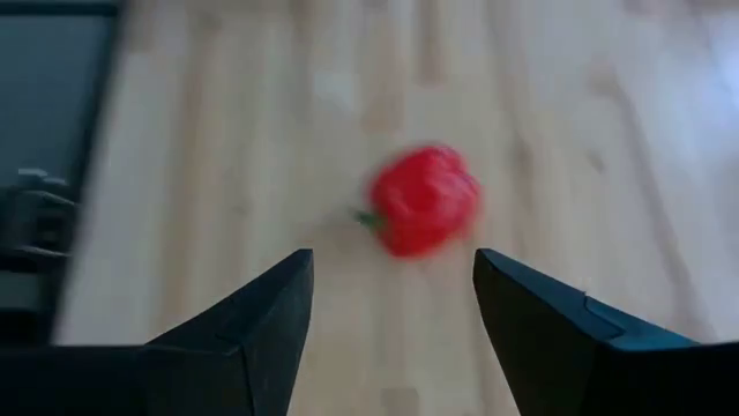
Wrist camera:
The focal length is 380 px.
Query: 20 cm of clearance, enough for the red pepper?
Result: Yes
